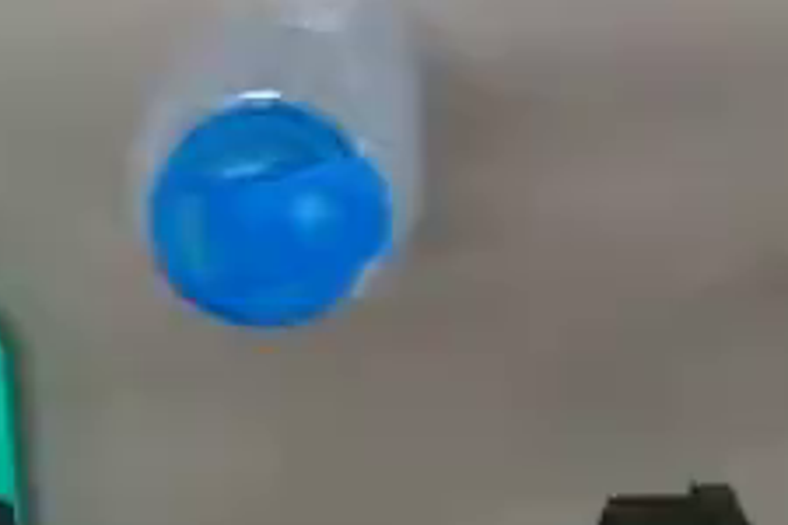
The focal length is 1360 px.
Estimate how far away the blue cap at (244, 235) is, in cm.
37.0
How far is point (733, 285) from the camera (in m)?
0.63
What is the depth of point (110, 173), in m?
0.62
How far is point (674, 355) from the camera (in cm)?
63.6
